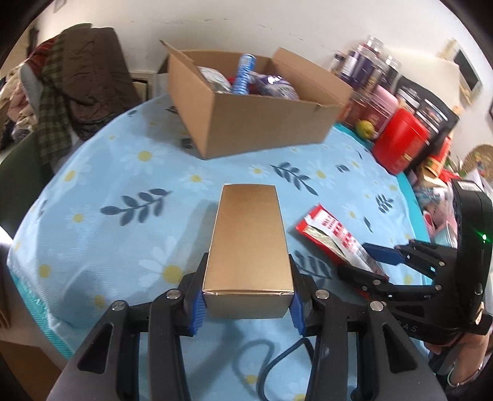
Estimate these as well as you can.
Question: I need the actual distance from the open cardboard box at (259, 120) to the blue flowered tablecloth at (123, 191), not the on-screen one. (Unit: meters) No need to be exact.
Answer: 0.16 metres

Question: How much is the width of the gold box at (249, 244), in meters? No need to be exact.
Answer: 0.04 metres

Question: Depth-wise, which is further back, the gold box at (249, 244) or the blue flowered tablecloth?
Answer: the blue flowered tablecloth

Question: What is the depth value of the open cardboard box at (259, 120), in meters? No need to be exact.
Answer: 0.20 metres

